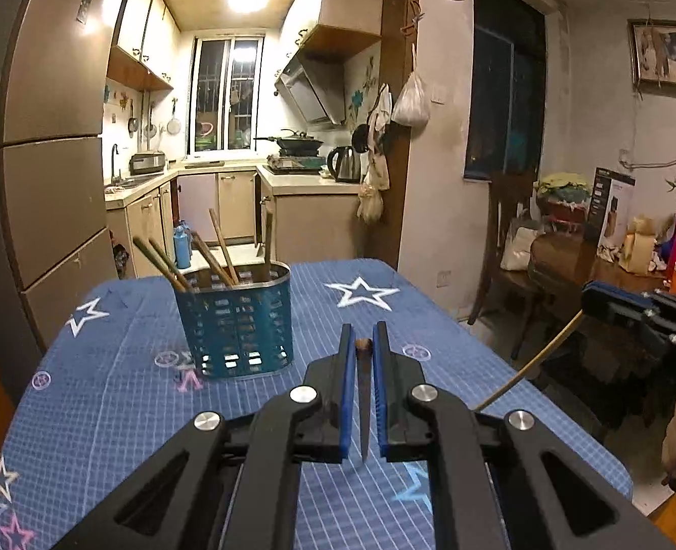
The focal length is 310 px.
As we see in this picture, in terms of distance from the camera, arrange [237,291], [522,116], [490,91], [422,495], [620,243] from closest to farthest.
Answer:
[422,495]
[237,291]
[620,243]
[490,91]
[522,116]

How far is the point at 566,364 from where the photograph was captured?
3.676ft

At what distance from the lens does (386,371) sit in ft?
0.291

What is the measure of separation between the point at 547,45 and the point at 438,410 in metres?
2.551

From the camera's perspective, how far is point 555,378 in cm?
107.9

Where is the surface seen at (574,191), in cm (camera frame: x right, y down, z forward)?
(145.8, -51.0, 146.4)

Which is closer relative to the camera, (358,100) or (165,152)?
(358,100)

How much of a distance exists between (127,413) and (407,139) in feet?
4.579

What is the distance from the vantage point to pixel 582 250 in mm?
953

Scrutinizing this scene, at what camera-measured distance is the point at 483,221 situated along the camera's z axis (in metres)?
1.642

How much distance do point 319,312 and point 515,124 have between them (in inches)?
71.96

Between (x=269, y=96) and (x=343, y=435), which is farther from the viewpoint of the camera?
(x=269, y=96)

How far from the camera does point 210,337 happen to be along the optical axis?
360 millimetres

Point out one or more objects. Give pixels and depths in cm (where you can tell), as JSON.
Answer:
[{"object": "blue star tablecloth", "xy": [110, 406]}, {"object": "cluttered sideboard", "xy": [616, 269], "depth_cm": 77.4}, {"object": "dark chair", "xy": [501, 208], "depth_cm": 159.8}, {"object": "wooden chopstick", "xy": [363, 406]}, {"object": "teal perforated utensil holder", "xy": [234, 325], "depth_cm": 36.4}]

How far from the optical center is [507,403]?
1.129 feet

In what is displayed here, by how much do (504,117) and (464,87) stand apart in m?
0.438

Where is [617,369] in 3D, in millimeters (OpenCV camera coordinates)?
(1177, 431, 875)

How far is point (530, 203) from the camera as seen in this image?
5.551 ft
